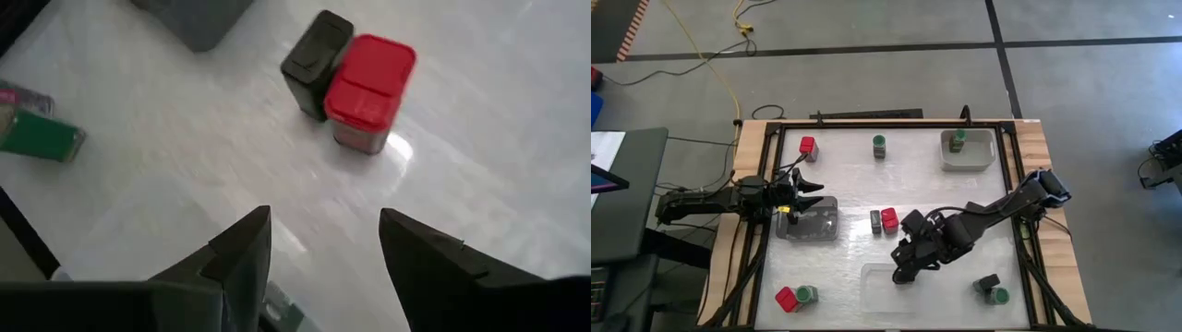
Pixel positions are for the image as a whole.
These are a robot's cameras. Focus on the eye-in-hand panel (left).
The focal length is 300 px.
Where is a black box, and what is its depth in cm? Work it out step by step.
Position in the image: (314, 57)
Endpoints: (289, 54), (335, 70)
Size in pixels = √((335 − 289)² + (70 − 54)²) = 49 px
Real size ≈ 3.6 cm
Distance from the camera = focal length × real size ÷ size in pixels = 300 × 3.6 ÷ 49 = 22.0 cm
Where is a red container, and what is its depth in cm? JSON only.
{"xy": [371, 88], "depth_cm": 20.4}
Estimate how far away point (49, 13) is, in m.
0.405
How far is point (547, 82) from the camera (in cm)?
26.2
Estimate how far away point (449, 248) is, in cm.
7.2
